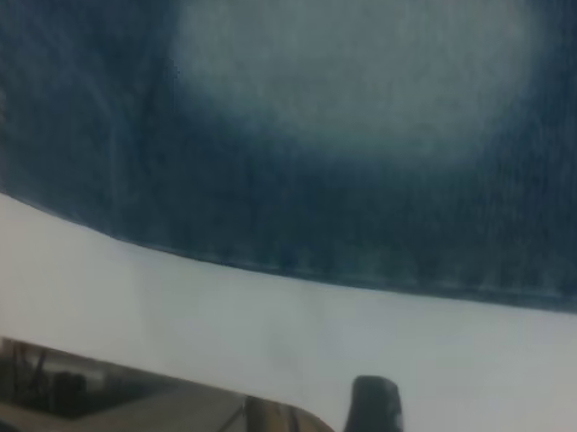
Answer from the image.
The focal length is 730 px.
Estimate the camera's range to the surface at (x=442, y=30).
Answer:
11.4 in.
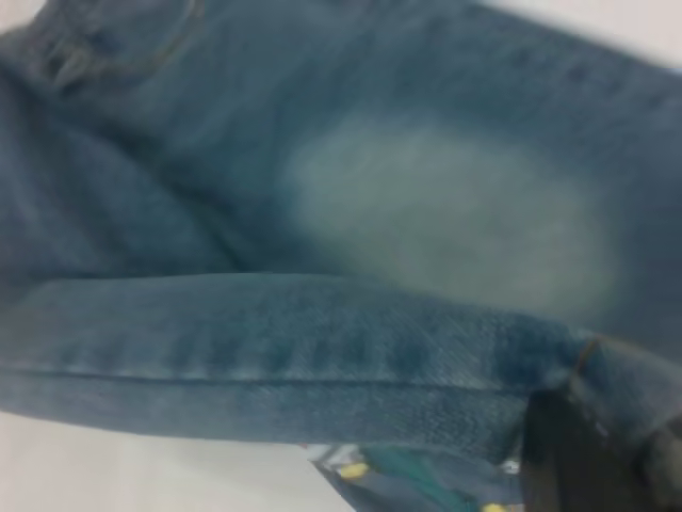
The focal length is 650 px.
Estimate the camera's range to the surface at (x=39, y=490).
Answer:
13.7 in.
